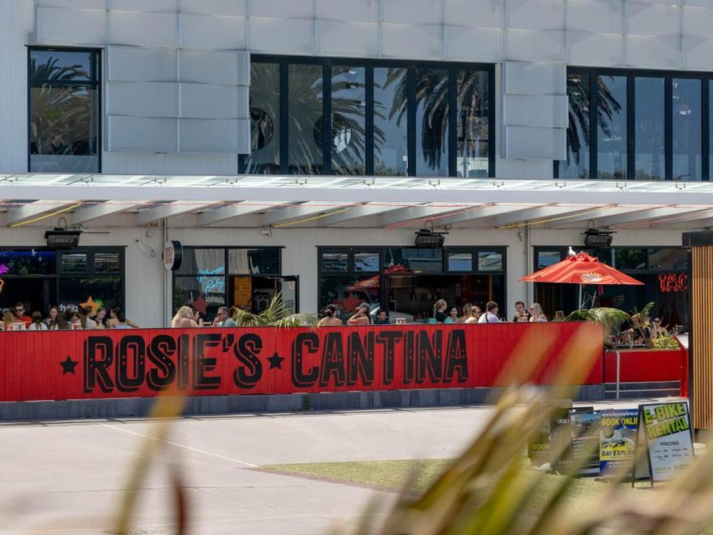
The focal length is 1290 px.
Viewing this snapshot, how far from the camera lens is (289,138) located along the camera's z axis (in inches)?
1294

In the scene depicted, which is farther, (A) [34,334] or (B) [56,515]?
(A) [34,334]

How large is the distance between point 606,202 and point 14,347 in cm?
1355

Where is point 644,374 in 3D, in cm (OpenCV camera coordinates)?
(570, 211, 2551)

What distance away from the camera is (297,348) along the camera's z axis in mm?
22172

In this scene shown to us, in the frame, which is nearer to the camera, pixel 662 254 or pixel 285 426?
pixel 285 426

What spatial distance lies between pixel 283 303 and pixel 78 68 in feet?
29.4

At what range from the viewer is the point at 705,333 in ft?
55.4

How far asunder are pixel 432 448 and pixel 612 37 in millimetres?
20773

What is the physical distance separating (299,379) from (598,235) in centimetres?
1304

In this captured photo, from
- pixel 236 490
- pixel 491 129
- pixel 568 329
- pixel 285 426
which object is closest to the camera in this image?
pixel 236 490

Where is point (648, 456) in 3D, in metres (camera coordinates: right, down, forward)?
(2.72, 1.76, 11.99)

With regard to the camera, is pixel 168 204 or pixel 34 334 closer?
pixel 34 334

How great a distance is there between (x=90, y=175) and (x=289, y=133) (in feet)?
22.0

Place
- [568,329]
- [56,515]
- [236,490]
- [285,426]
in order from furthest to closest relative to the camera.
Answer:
1. [568,329]
2. [285,426]
3. [236,490]
4. [56,515]

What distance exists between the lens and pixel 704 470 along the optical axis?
0.96 meters

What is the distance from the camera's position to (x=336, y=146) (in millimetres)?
33065

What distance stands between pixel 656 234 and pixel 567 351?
1349 inches

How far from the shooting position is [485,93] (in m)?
34.2

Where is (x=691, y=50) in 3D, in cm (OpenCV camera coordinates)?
(915, -591, 3503)

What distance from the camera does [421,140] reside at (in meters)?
33.6

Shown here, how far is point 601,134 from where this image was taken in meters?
35.0

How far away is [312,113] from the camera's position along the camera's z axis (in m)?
32.9
